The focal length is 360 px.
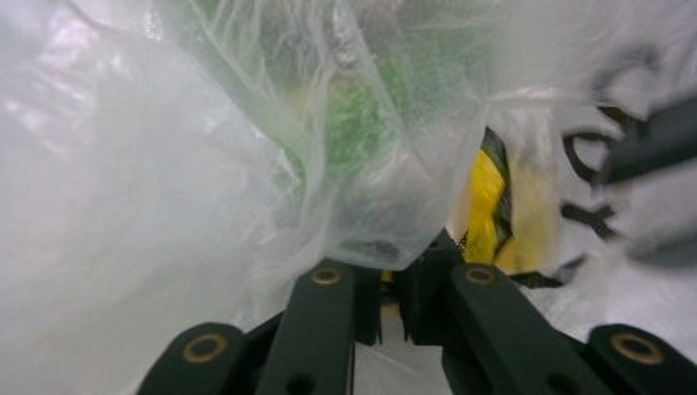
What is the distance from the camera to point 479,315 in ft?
0.172

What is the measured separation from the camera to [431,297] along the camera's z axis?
0.237ft

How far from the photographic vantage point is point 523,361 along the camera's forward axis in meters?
0.044

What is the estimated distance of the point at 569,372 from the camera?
0.138 feet

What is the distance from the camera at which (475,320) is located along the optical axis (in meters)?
0.052

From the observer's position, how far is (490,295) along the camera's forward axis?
0.057m

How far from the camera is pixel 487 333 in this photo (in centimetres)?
4.9
